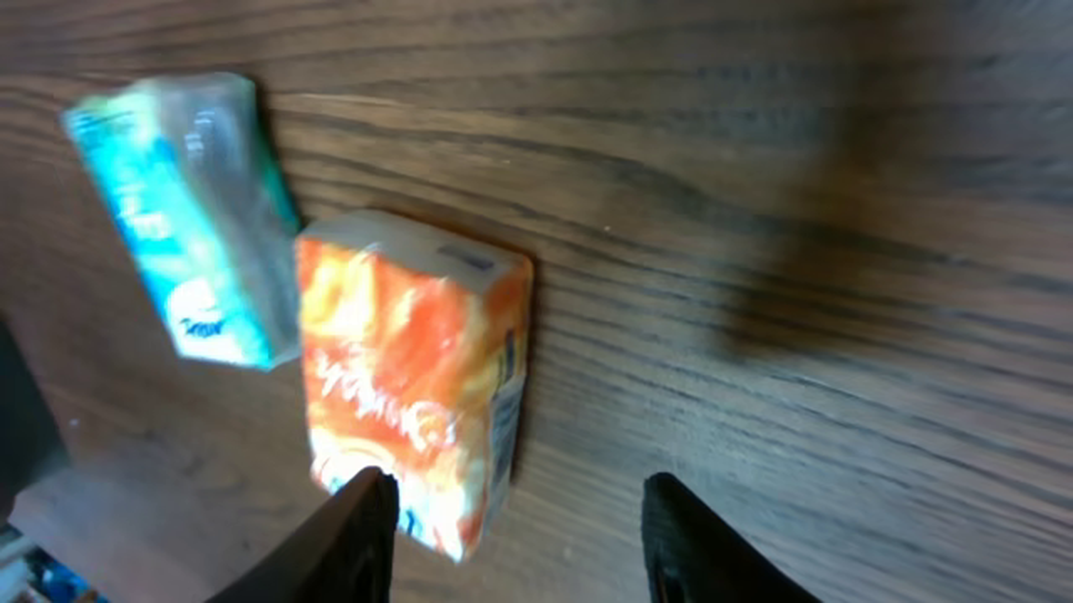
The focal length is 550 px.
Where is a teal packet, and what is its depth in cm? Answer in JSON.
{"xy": [170, 141], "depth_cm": 12.2}
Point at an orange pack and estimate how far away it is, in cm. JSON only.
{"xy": [414, 292], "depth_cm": 10.9}
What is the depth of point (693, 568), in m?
0.070
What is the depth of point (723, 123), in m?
0.094
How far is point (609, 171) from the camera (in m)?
0.107
